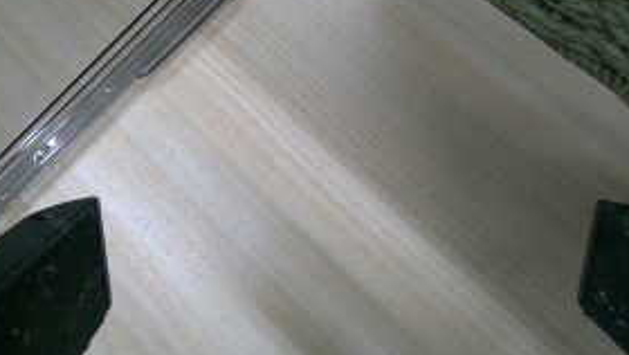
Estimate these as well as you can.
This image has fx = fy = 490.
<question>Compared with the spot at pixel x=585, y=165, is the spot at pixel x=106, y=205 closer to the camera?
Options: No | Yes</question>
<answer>No</answer>
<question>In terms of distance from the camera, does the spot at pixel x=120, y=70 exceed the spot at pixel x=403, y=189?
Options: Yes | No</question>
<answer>Yes</answer>
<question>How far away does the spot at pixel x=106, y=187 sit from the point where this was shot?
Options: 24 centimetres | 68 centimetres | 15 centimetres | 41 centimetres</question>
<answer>15 centimetres</answer>
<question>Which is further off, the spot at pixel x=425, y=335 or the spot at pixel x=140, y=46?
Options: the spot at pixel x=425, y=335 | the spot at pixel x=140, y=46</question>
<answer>the spot at pixel x=140, y=46</answer>
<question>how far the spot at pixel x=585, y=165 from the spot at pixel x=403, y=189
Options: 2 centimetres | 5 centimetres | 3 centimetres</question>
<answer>5 centimetres</answer>
